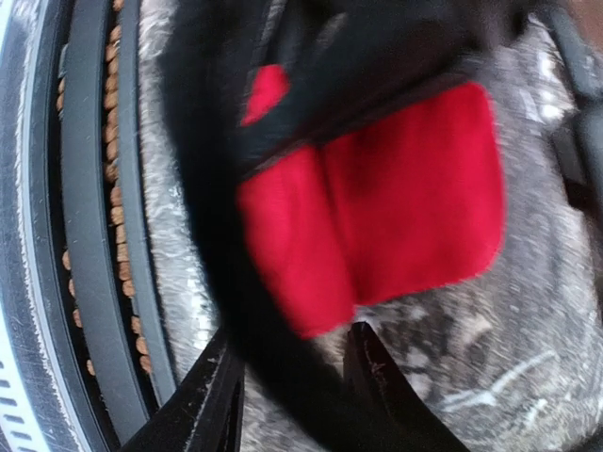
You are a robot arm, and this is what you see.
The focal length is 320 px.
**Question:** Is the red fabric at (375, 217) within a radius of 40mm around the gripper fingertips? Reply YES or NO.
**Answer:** NO

